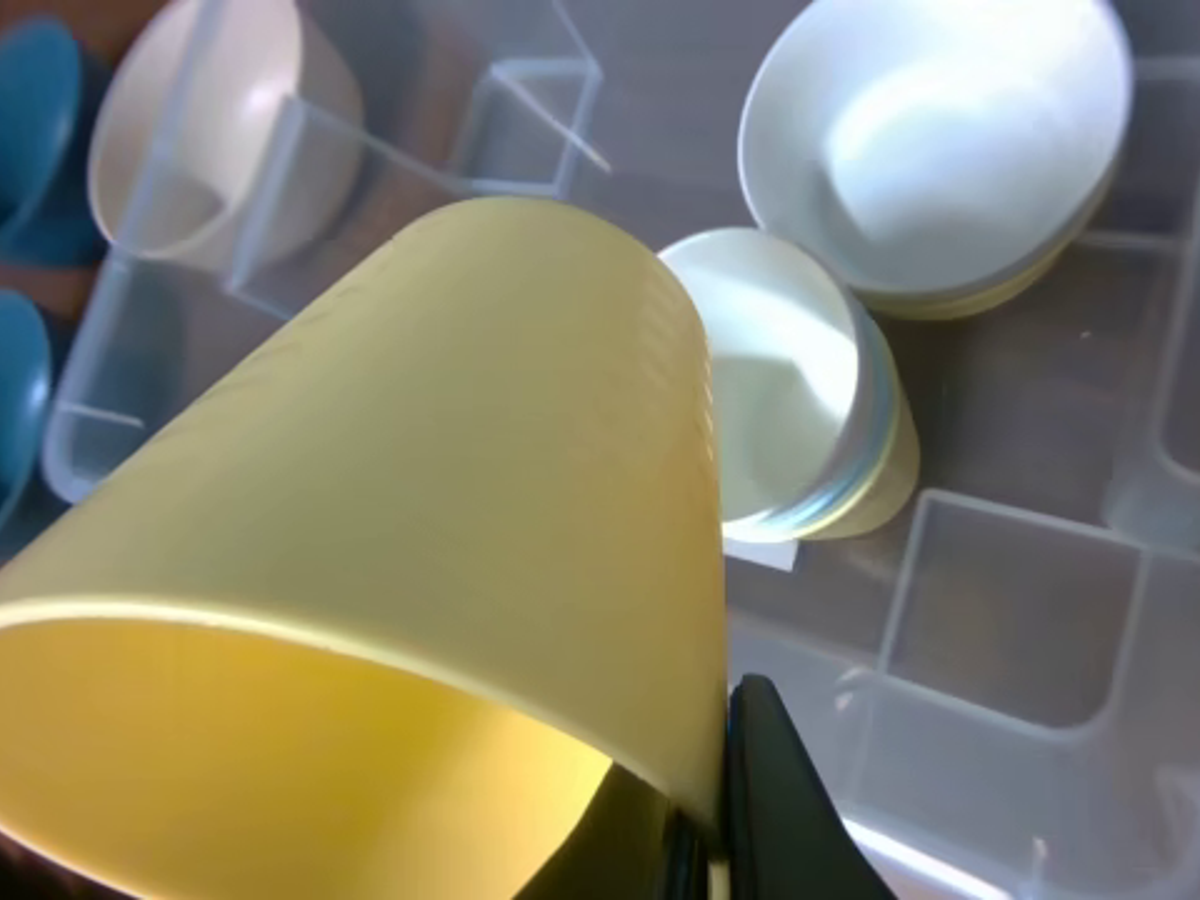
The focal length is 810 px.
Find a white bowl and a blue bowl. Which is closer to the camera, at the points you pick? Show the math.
White bowl: pixel (938, 113), depth ≈ 29.7 cm
Blue bowl: pixel (8, 153), depth ≈ 55.9 cm
Comparison: 29.7 < 55.9
Closer to the camera: white bowl
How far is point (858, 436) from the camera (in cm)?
19.8
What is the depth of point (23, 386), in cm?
50.7
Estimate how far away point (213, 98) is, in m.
0.31
